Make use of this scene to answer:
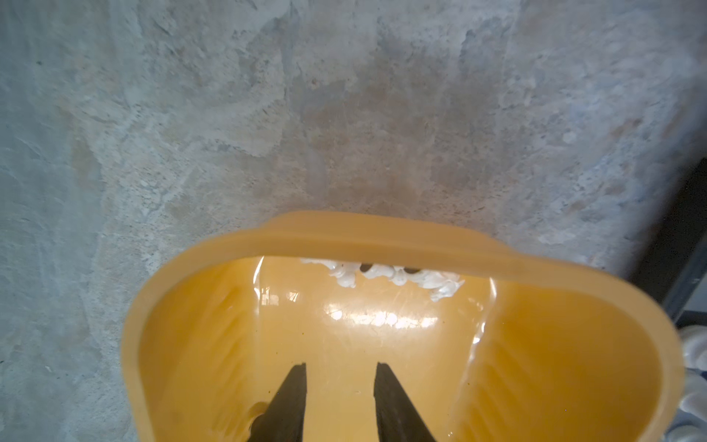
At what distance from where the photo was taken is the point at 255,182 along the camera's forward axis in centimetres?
12.0

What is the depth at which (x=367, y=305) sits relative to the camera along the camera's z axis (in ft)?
0.453

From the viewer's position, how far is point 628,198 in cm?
11.5

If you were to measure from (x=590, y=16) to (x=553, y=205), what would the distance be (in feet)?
0.226

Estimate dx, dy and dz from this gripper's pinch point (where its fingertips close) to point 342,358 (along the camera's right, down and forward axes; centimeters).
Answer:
(0.2, 2.0, 5.8)

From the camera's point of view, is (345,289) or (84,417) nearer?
(345,289)

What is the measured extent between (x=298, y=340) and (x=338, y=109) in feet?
0.394

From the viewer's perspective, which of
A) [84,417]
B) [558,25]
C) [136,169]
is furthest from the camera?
[84,417]

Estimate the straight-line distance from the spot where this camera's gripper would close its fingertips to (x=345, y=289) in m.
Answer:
0.047

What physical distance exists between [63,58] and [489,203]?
0.199 m

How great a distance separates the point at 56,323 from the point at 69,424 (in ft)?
0.314

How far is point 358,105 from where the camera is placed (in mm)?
107

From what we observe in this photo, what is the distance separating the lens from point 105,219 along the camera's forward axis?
129 mm

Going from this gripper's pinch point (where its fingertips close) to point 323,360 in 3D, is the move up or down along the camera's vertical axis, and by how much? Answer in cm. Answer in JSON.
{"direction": "down", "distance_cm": 2.1}

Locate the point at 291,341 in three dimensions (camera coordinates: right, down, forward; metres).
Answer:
(-0.030, 0.060, 0.149)

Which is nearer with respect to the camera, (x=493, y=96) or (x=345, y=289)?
(x=493, y=96)

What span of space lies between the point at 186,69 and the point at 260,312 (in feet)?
0.378

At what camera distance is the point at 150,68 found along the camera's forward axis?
10.5 centimetres

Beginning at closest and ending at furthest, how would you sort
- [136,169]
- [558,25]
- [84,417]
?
[558,25]
[136,169]
[84,417]

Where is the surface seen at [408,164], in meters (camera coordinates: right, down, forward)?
(0.031, -0.031, 0.114)

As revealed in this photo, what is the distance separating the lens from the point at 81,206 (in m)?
0.127

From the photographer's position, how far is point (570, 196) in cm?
11.6

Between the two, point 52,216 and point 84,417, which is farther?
point 84,417

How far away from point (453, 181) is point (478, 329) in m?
0.081

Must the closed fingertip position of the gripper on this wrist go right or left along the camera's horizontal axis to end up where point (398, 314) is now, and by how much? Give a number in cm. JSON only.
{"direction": "right", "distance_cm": 3.3}

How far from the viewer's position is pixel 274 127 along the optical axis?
0.111 metres

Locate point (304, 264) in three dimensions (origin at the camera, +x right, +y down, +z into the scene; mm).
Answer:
(-20, 14, 132)
